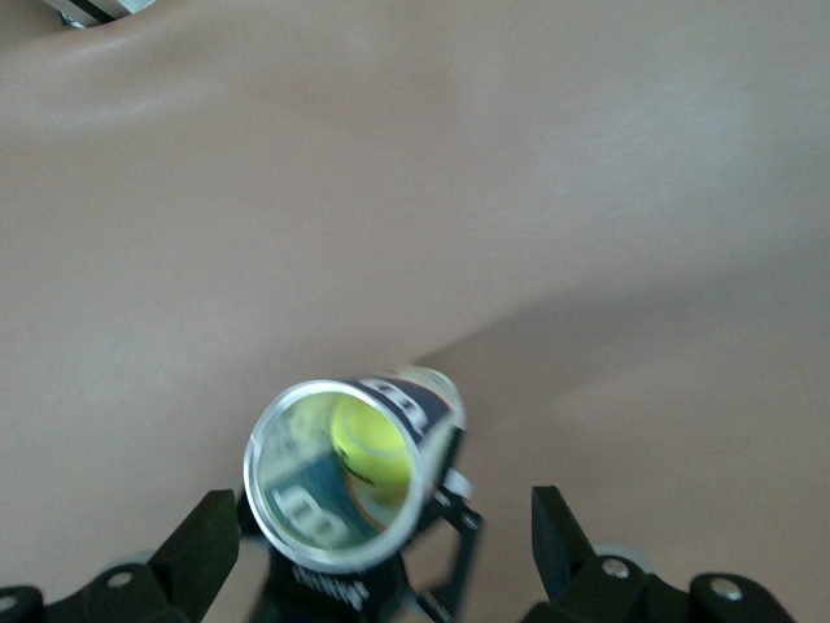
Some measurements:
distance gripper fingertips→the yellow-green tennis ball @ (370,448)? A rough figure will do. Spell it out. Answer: Eighty-eight millimetres.
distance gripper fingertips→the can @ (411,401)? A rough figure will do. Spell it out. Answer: Seventy-two millimetres.
